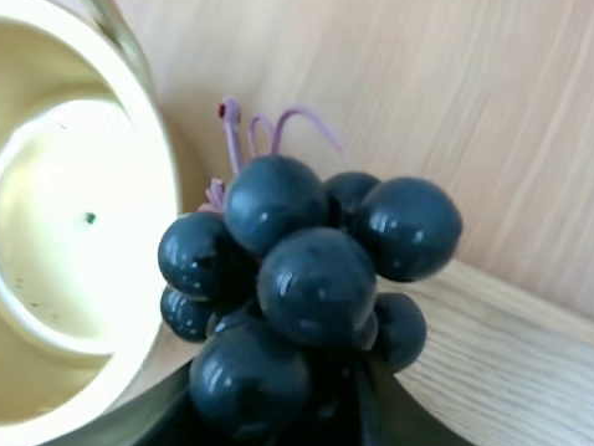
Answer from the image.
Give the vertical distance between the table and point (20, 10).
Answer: 7.8 cm
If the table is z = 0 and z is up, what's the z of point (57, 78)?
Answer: 2.3 cm
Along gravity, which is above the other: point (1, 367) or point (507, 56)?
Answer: Point (1, 367)
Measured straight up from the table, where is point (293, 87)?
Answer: 0.0 cm
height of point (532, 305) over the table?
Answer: 2.4 cm
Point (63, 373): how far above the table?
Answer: 2.1 cm
